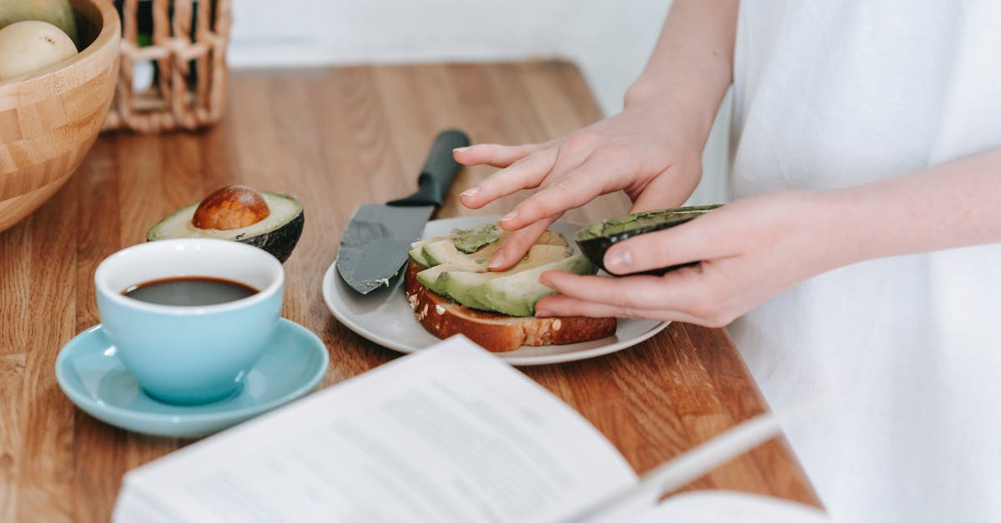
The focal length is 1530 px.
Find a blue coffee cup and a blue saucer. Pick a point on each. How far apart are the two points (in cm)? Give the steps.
Blue coffee cup: at (190, 330), depth: about 74.2 cm
Blue saucer: at (164, 419), depth: about 75.2 cm
Offset in the image plane: about 4.6 cm
Depth offset = 75.2 - 74.2 = 1.0 cm
Straight-line distance = sqrt(offset in the image plane^2 + depth offset^2) = sqrt(4.6^2 + 1.0^2) = 4.7 cm
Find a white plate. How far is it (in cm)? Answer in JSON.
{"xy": [410, 337], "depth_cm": 87.2}
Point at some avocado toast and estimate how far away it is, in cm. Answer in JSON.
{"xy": [494, 294], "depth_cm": 86.5}
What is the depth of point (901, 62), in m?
0.94
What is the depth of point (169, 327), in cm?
74.0
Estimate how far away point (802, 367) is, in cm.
98.7
